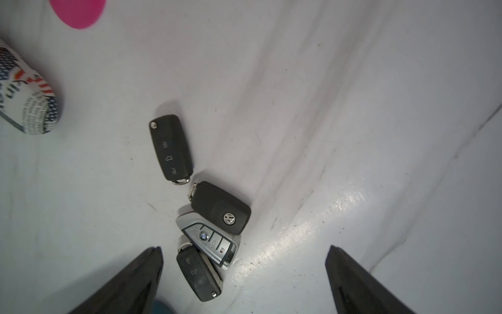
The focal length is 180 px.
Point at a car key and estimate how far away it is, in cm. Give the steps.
Position in the image: (166, 129)
Edge pixels: (156, 155), (188, 145)
Size in the image = √((188 − 156)² + (155 − 145)²) = 34 px
Real size ≈ 3.3 cm
Depth = focal length × real size ÷ size in the image = 180 × 3.3 ÷ 34 = 17.5 cm
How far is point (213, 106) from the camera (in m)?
0.177
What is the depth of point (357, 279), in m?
0.073
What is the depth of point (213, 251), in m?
0.193
